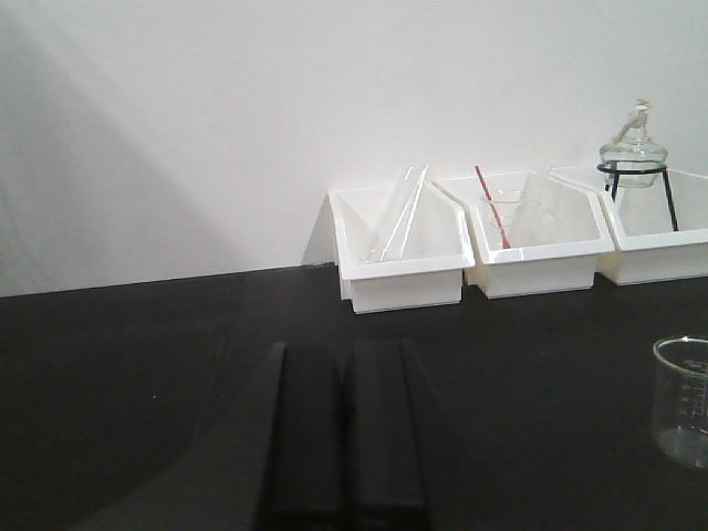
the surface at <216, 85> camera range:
777 millimetres
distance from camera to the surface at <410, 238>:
796 millimetres
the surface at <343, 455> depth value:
82 millimetres
